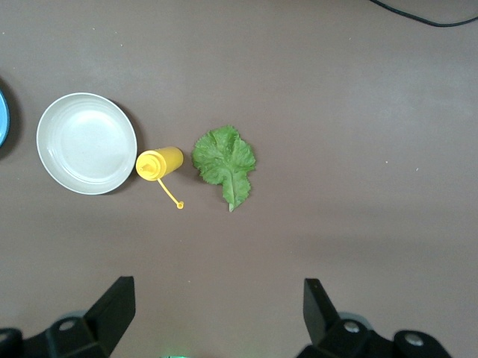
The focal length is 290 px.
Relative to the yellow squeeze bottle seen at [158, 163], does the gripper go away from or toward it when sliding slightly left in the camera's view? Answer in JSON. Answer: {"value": "toward"}
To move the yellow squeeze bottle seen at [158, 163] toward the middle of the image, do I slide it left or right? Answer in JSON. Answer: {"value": "right"}
